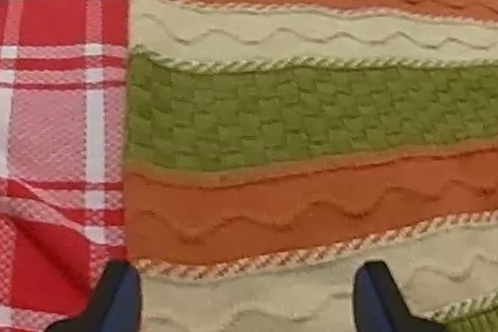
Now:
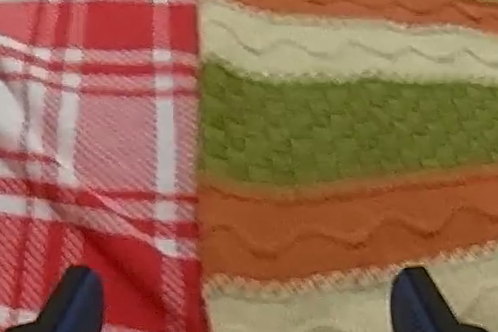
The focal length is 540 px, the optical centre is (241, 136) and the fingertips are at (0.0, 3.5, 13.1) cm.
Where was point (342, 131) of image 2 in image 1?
[270, 116]
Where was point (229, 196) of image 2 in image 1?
[155, 182]
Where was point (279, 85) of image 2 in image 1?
[208, 74]
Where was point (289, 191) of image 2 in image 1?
[215, 177]
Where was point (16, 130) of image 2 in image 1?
out of view
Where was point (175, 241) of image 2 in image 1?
[103, 229]
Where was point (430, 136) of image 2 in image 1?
[361, 119]
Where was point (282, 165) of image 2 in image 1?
[208, 152]
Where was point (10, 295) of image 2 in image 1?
out of view
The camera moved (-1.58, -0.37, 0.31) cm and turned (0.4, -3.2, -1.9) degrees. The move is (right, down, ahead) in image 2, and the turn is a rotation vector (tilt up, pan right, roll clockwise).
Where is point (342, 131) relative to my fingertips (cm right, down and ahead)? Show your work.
Same point in image 1: (270, 116)
Lens distortion: small
Without the rotation = (270, 116) rotated by (-0.4, 3.2, 1.9) degrees = (301, 121)
Disparity in x = 301 − 342 = -41 px
Pixels from centre = 301 − 241 = 60 px
Depth = (focal length × move right − pixels from centre × move ahead) / disparity = (540 × (-1.58) − 60 × 0.31) / (-41) = (-853.2 − 18.6) / (-41) = -871.8 / (-41) = 21.3 cm
Right of the camera = (x − centre x) × depth / focal length = (342 − 241) × 21.3 / 540 = 4.0 cm
Down from the camera = (y − centre y) × depth / focal length = (131 − 136) × 21.3 / 540 = -0.2 cm
From the fingertips = (right, down, depth) − fingertips = (4.0, -0.2, 21.3) − (0.0, 3.5, 13.1) = (4.0, -3.7, 8.2) cm
Between the fingers? no
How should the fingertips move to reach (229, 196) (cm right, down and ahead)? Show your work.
Same point in image 1: (155, 182)
Lens distortion: small
Without the rotation = (155, 182) rotated by (-0.4, 3.2, 1.9) degrees = (184, 183)
Disparity in x = 184 − 229 = -45 px
Pixels from centre = 184 − 241 = -57 px
Depth = (focal length × move right − pixels from centre × move ahead) / disparity = (540 × (-1.58) − (-57) × 0.31) / (-45) = (-853.2 − (-17.67)) / (-45) = -835.53 / (-45) = 18.6 cm
Right of the camera = (x − centre x) × depth / focal length = (229 − 241) × 18.6 / 540 = -0.4 cm
Down from the camera = (y − centre y) × depth / focal length = (196 − 136) × 18.6 / 540 = 2.1 cm
From the fingertips = (right, down, depth) − fingertips = (-0.4, 2.1, 18.6) − (0.0, 3.5, 13.1) = (-0.4, -1.4, 5.5) cm
Between the fingers? no
